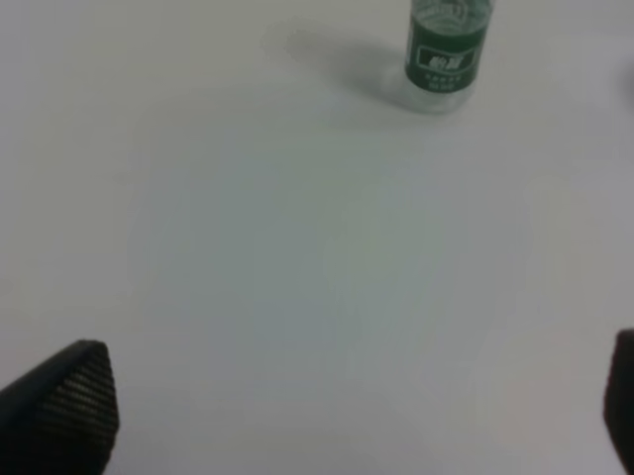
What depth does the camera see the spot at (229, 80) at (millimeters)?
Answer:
Approx. 496 mm
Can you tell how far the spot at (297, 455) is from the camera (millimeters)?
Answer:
Approx. 309 mm
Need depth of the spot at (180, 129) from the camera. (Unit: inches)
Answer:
Approx. 18.1 in
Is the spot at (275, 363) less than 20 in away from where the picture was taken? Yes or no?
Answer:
Yes
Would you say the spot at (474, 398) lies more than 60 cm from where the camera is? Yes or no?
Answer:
No
